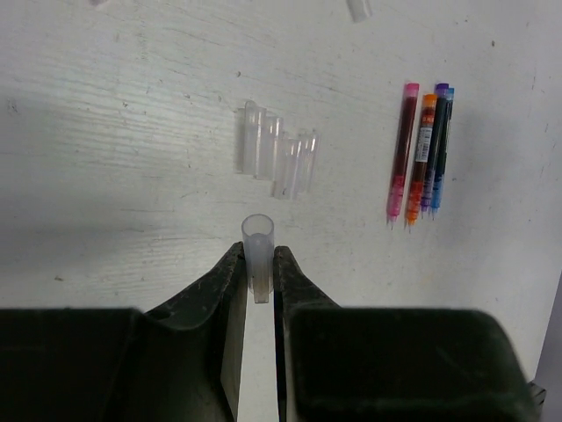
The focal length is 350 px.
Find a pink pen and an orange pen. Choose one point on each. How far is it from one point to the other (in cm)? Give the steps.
Pink pen: pixel (413, 88), depth ≈ 28.1 cm
Orange pen: pixel (430, 100), depth ≈ 29.6 cm
Gap across the image ≈ 2.2 cm
Depth gap = 29.6 − 28.1 = 1.5 cm
Total distance = √(gap across the image² + depth gap²) = √(2.2² + 1.5²) = 2.7 cm
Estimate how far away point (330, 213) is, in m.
0.264
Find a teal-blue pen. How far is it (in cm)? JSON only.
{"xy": [442, 154], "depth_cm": 31.7}
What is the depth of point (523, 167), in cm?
44.1
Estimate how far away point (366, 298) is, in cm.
31.0
